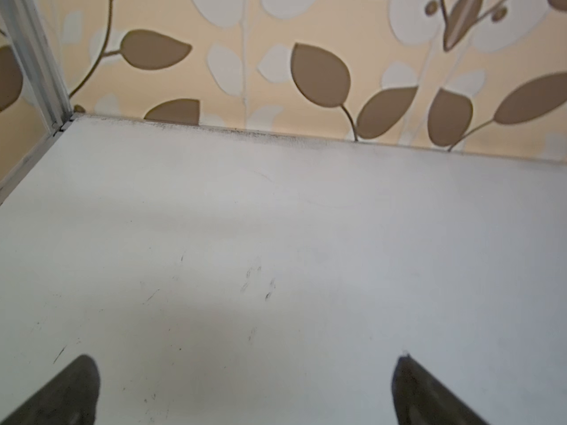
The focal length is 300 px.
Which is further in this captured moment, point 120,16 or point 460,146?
point 460,146

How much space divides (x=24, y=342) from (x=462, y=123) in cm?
63.4

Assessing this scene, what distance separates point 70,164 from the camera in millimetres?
371

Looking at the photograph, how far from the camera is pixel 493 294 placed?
0.340m

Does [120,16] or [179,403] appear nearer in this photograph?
[179,403]

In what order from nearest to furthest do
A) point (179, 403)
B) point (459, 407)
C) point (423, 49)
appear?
point (459, 407), point (179, 403), point (423, 49)

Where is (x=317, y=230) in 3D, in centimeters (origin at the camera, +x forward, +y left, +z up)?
(36.0, -3.7, -2.0)

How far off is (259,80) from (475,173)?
1.162 feet

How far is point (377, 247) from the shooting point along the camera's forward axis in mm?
358

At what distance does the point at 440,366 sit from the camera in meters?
0.278

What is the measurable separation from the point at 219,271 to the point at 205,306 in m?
0.039

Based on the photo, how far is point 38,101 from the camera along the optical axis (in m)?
0.431

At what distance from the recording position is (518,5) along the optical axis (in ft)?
1.365

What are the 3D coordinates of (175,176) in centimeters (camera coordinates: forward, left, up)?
(38.8, 14.8, 4.6)

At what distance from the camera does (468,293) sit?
0.335m

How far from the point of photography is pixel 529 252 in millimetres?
391

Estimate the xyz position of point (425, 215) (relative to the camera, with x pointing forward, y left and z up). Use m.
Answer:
(0.408, -0.177, -0.003)

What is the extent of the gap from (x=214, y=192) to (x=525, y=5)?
1.494 feet

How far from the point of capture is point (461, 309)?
321mm

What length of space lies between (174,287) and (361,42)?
394 mm

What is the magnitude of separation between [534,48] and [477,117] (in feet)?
0.332

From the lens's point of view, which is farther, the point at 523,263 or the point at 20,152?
the point at 20,152

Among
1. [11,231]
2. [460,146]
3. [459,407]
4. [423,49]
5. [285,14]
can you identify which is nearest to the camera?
[459,407]
